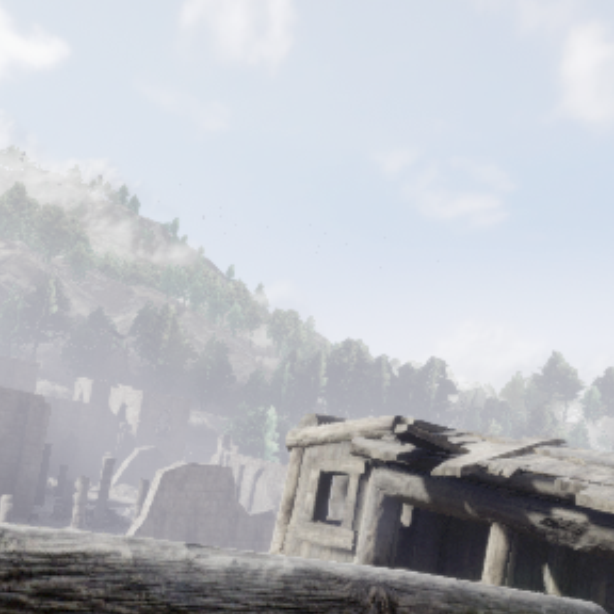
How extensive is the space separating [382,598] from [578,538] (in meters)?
6.89

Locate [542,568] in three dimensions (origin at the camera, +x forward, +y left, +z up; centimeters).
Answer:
(1095, -389, -439)

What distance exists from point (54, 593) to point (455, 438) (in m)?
10.4

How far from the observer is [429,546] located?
11.9m

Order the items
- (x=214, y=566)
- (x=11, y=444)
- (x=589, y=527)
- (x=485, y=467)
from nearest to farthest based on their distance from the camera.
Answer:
(x=214, y=566), (x=589, y=527), (x=485, y=467), (x=11, y=444)

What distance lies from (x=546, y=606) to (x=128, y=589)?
3.18 meters

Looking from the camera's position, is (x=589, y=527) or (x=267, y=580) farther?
(x=589, y=527)

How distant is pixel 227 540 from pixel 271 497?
15254mm

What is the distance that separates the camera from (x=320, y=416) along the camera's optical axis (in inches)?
505

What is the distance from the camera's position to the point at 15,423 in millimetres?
35878

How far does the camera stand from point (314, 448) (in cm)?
1239

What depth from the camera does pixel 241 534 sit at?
3519 cm

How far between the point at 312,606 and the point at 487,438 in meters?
9.51

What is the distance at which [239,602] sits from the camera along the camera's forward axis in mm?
2268

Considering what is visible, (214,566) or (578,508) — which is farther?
(578,508)

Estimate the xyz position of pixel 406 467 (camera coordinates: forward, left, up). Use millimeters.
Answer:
(10837, -1595, -2682)

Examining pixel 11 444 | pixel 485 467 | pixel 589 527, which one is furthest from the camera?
pixel 11 444

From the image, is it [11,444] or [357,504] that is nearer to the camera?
[357,504]

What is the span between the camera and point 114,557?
2.01 m

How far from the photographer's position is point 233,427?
2922 inches

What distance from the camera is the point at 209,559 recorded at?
7.55ft

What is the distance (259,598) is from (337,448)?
979 centimetres

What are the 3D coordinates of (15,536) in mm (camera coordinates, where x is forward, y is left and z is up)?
(1839, 841, -670)
